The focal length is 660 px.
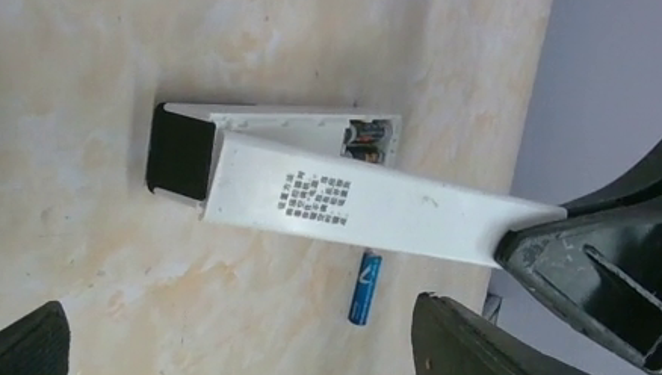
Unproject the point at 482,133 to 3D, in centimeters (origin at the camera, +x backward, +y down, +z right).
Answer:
(-54.1, -4.2, 11.8)

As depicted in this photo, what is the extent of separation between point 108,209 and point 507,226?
0.494 ft

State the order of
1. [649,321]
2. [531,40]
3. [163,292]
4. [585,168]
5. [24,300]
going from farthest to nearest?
[585,168], [531,40], [649,321], [163,292], [24,300]

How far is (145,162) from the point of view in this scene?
0.202 m

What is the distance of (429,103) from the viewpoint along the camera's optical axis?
0.414 metres

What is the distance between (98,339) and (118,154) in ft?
0.200

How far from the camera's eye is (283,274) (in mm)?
303

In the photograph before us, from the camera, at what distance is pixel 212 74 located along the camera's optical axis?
0.221 meters

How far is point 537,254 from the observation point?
0.855 feet

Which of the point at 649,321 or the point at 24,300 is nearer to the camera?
the point at 24,300

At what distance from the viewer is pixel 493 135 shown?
0.575 meters

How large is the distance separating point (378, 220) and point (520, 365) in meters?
0.128

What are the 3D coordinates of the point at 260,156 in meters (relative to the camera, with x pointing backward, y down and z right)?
(-0.201, -0.009, -0.022)

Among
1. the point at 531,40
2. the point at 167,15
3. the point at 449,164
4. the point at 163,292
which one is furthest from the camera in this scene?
the point at 531,40

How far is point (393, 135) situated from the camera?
32.2cm

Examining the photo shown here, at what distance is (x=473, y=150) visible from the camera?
1.739 ft

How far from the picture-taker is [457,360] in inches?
4.79

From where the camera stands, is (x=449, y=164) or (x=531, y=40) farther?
(x=531, y=40)

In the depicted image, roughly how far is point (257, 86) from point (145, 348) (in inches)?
4.12

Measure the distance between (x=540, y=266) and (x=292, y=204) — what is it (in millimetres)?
109

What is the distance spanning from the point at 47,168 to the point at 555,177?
63.1cm

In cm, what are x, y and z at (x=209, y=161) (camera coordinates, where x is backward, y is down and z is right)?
(-19.4, -0.8, -3.7)

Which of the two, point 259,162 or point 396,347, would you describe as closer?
point 259,162
